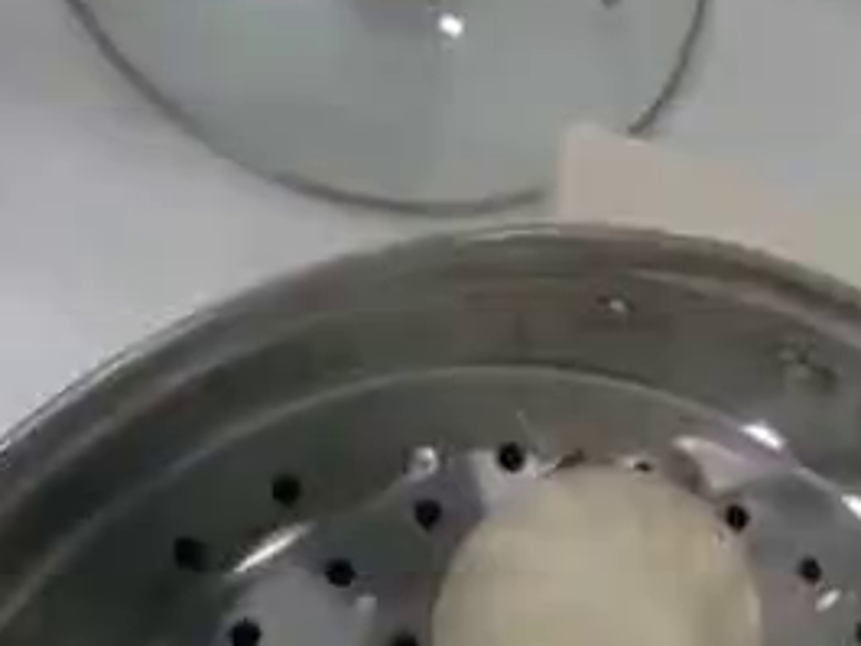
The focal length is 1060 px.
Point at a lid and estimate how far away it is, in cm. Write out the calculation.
Pixel: (368, 4)
Edge pixels: (89, 30), (696, 30)
Apparent size = 696 - 89 = 607 px
True size ≈ 25.4 cm
Depth = focal length × true size / apparent size = 1060 × 25.4 / 607 = 44.4 cm
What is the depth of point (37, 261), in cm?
37.0
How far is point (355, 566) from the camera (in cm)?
23.7
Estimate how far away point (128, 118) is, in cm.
39.2
